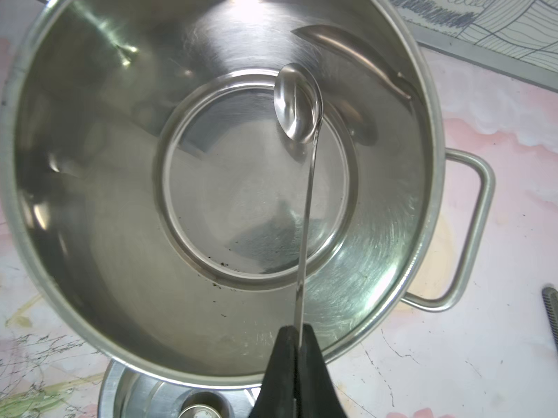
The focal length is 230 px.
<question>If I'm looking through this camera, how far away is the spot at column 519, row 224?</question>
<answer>From the lens, the spot at column 519, row 224 is about 30.6 cm away.</answer>
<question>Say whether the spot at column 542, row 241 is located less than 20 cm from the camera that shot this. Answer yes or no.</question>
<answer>no</answer>
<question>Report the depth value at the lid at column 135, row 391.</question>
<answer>The z-distance from the camera to the lid at column 135, row 391 is 30.7 cm.</answer>
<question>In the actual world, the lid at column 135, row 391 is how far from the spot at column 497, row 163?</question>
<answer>The distance separating the lid at column 135, row 391 and the spot at column 497, row 163 is roughly 55.2 cm.</answer>
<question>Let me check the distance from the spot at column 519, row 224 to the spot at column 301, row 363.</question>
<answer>The vector from the spot at column 519, row 224 to the spot at column 301, row 363 has a length of 40.4 cm.</answer>
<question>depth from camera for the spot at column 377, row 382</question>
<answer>The spot at column 377, row 382 lies at roughly 31.2 cm from the camera.</answer>
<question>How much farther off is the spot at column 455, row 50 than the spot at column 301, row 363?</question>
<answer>The range offset of the spot at column 455, row 50 beyond the spot at column 301, row 363 is 24.4 cm.</answer>
